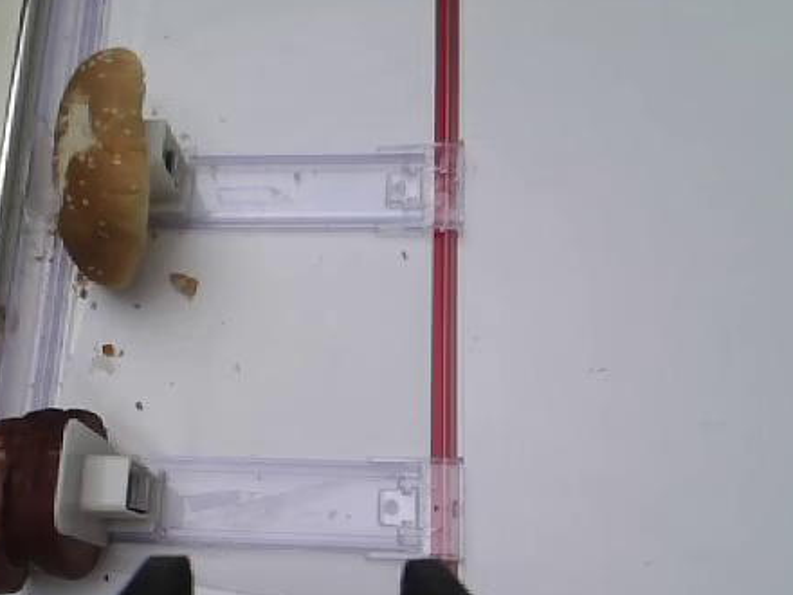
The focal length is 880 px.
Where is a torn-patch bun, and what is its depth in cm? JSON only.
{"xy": [100, 148], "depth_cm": 30.9}
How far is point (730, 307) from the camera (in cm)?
34.6
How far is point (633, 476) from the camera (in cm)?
33.2
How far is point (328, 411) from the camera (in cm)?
35.1
